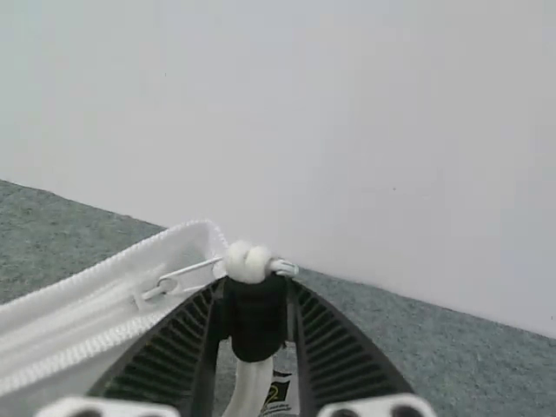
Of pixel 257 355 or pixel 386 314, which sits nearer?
pixel 257 355

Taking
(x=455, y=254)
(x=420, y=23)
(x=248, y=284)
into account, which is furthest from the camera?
(x=455, y=254)

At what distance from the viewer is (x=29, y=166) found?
1.529 ft

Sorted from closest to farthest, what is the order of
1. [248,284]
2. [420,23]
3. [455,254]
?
[248,284] → [420,23] → [455,254]

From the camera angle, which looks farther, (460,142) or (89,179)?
(89,179)

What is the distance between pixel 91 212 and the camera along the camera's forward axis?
466 millimetres

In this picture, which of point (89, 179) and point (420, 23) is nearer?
point (420, 23)

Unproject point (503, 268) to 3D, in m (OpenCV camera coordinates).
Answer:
(0.229, 0.063, 0.416)

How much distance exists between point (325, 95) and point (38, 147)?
0.333 metres

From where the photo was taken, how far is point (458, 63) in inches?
13.12

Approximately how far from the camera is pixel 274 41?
1.173 feet

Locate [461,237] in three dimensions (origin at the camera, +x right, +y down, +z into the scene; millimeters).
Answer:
(181, 30, 406)

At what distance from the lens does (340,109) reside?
0.371m

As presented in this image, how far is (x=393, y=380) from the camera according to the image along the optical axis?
0.279 feet

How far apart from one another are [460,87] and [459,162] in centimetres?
7.0

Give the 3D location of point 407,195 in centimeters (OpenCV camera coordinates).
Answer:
(12.2, -1.3, 39.6)

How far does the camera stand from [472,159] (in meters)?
0.367

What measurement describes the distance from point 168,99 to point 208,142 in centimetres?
5.8

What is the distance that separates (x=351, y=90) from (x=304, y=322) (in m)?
0.294

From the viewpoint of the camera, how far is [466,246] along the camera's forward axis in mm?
410

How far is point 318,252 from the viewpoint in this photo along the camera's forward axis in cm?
44.2

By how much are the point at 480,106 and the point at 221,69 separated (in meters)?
0.240
